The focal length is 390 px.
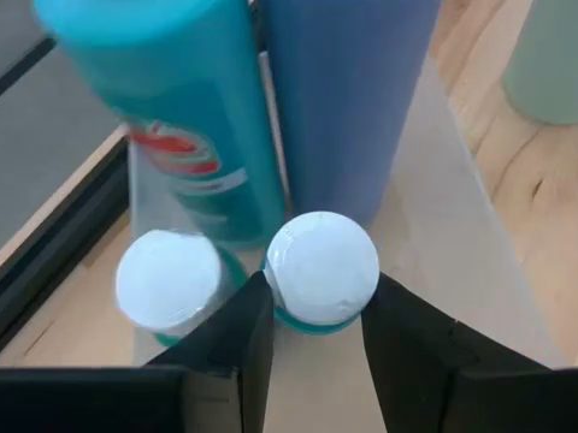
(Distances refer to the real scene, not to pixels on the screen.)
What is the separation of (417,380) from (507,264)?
0.481ft

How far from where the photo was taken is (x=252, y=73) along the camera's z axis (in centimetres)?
11.0

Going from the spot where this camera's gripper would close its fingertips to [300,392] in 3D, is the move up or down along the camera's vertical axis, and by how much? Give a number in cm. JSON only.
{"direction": "down", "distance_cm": 5.8}

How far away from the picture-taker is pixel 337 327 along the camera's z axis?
94 mm

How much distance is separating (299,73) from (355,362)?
0.129 m

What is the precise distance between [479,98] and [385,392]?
0.204 metres

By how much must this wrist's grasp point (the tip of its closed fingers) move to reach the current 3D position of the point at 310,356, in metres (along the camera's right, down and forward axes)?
(0.000, 0.044, 0.069)

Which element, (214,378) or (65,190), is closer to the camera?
(214,378)

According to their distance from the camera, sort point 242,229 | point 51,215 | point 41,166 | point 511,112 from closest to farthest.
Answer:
1. point 242,229
2. point 51,215
3. point 511,112
4. point 41,166

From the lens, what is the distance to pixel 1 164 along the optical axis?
132.1 cm

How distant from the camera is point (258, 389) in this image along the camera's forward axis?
73 mm

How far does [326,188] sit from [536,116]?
0.475 feet

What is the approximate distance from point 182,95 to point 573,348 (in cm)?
19.3

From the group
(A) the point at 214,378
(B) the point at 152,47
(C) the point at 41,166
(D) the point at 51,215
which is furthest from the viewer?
(C) the point at 41,166

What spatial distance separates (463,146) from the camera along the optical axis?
0.218 metres

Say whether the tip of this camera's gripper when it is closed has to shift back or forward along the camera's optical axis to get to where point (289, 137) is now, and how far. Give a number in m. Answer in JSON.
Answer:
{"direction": "forward", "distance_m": 0.026}

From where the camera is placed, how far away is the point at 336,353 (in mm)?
178

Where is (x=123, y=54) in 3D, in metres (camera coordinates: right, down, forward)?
(-0.035, -0.035, 0.083)

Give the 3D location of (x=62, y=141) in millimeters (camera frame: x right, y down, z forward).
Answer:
(-785, -260, 1336)

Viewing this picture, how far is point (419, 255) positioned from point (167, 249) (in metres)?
0.137

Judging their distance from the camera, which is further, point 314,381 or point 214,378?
point 314,381

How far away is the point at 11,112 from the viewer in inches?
55.48

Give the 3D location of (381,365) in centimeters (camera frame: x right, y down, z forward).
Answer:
(2.1, 3.3, 8.7)

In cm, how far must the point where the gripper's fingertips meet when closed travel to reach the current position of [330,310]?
2.0

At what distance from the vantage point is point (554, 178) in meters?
0.206

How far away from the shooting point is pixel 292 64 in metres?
0.103

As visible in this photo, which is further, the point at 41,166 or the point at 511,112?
the point at 41,166
